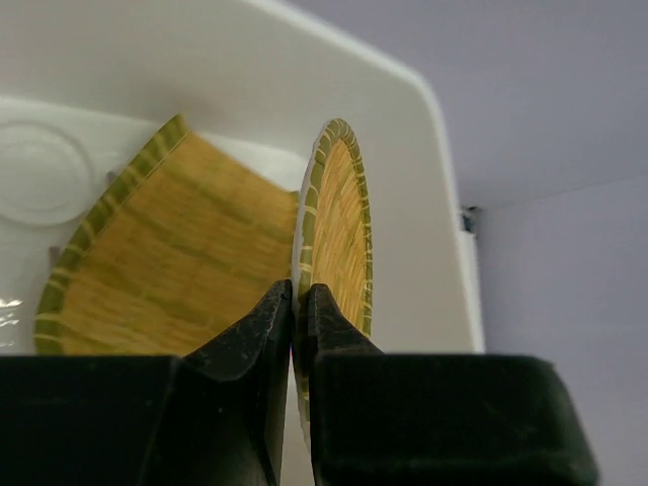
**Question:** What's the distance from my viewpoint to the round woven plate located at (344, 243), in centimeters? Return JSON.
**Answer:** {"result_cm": 21.0}

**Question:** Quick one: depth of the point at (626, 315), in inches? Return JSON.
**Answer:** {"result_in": 24.3}

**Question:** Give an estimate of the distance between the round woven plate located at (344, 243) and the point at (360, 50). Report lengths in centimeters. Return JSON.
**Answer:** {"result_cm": 15.2}

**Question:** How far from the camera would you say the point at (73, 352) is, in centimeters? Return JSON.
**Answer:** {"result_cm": 22.9}

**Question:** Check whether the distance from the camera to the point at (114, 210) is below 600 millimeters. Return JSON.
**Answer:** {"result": true}

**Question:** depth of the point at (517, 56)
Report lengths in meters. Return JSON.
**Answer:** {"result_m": 0.387}

